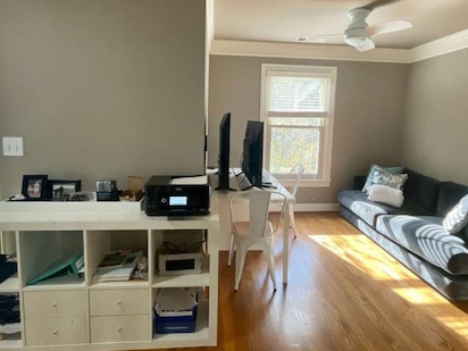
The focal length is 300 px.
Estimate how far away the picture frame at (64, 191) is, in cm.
199.9
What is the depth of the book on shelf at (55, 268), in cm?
176.8
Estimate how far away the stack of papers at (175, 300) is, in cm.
187.1
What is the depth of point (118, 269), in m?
1.768
